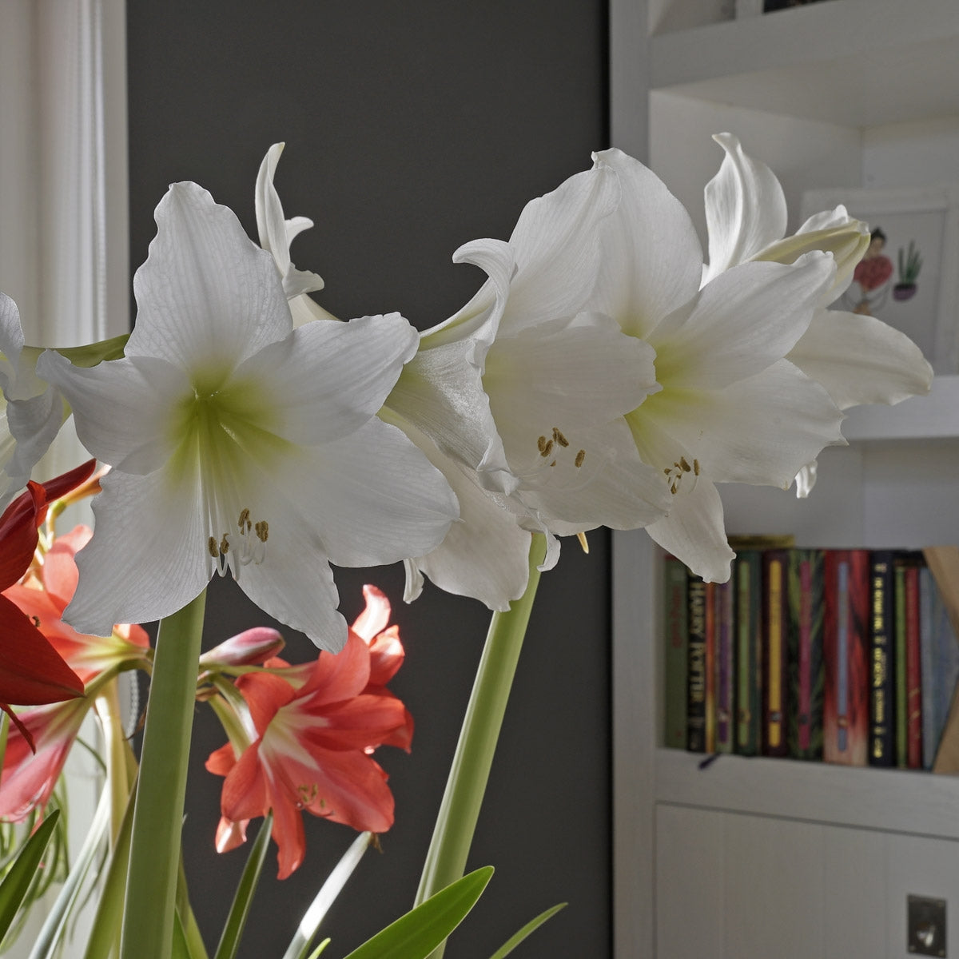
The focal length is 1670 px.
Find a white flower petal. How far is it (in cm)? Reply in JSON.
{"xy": [751, 426], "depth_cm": 56.6}
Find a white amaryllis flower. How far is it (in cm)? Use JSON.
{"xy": [240, 440], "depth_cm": 52.3}
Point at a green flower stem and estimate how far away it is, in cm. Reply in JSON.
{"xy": [476, 739], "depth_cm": 60.7}
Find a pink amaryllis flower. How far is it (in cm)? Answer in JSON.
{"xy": [316, 739], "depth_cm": 72.0}
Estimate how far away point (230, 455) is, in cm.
52.4
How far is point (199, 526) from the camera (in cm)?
51.0
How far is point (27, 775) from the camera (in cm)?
65.7
